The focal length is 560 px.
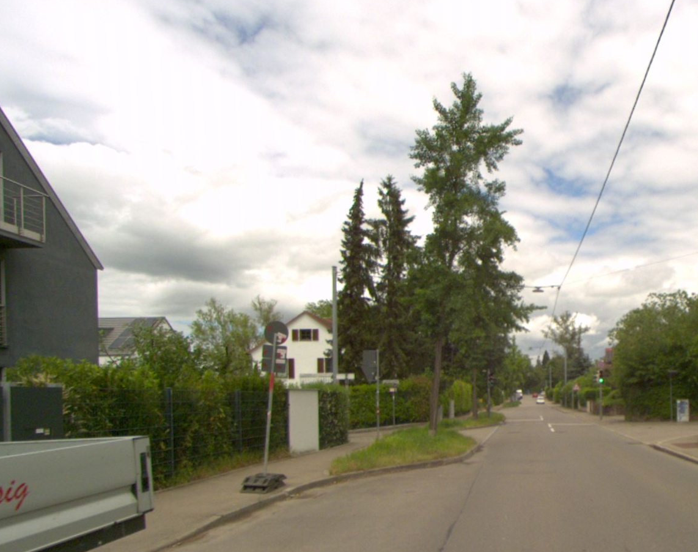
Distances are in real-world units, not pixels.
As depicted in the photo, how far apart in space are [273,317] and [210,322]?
18.6ft

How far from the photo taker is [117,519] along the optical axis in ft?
10.1

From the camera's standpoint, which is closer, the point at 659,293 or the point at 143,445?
the point at 143,445

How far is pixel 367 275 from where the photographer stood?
116 feet

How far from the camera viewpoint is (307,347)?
49.9 metres

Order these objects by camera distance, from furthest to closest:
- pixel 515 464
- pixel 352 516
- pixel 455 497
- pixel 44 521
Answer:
1. pixel 515 464
2. pixel 455 497
3. pixel 352 516
4. pixel 44 521

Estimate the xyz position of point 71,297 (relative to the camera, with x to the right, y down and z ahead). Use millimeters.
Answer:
(-7628, 907, 20142)

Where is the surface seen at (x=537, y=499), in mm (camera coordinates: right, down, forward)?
(2829, 3374, 7827)

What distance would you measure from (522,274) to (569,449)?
17.8 ft

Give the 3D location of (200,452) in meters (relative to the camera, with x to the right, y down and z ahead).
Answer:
(-2.65, 3.34, 11.39)

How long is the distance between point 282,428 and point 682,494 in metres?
9.75

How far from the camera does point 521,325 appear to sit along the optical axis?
1321 inches

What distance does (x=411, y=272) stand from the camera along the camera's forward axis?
16570mm

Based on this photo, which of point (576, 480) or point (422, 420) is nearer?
point (576, 480)

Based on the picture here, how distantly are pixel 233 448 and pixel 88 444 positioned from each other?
378 cm

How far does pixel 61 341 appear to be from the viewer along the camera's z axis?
19.5 meters

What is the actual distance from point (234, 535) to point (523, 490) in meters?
4.56

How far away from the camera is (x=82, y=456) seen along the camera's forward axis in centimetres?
895

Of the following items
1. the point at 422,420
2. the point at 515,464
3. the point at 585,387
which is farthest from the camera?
the point at 585,387

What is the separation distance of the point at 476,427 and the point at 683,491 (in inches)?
874

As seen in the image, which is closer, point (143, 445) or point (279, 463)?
point (143, 445)

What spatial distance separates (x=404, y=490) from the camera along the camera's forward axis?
1014 cm

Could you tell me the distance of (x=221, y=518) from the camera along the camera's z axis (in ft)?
27.3
